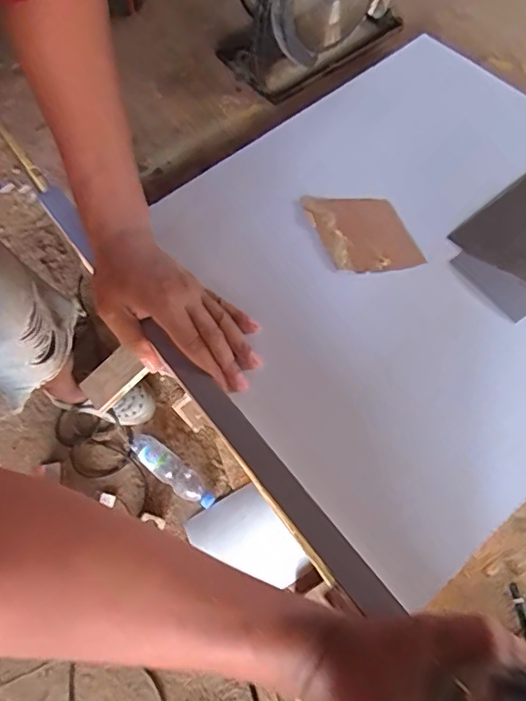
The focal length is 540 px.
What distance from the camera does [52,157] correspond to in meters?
0.669

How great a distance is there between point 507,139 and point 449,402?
12.95 inches

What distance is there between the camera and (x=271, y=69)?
0.723 m

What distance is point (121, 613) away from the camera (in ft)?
1.021

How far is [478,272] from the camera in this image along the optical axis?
54.1 centimetres

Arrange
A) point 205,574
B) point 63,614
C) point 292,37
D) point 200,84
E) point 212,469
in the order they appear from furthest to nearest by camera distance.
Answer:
point 212,469 > point 200,84 > point 292,37 > point 205,574 > point 63,614

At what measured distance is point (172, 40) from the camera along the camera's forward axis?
0.766 meters

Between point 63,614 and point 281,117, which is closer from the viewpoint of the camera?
point 63,614

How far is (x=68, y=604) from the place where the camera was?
299 millimetres

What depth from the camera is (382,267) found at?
545 mm

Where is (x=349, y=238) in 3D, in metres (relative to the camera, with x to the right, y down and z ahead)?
(0.090, -0.117, 0.564)

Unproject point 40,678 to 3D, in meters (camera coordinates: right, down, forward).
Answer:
(-0.466, 0.689, 1.129)

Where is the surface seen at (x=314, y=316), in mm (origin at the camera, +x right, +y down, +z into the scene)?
(56, -37, 586)

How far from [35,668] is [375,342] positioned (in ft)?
3.509

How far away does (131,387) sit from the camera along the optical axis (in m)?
1.278

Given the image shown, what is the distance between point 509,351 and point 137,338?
0.351 meters

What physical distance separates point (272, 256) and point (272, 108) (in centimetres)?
23.5

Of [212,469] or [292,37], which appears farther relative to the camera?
[212,469]

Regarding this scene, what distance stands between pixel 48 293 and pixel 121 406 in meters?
0.485

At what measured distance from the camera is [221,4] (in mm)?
825

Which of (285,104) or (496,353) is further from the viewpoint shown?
(285,104)

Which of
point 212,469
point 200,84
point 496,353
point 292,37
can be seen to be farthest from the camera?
point 212,469

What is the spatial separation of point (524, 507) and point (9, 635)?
0.402m
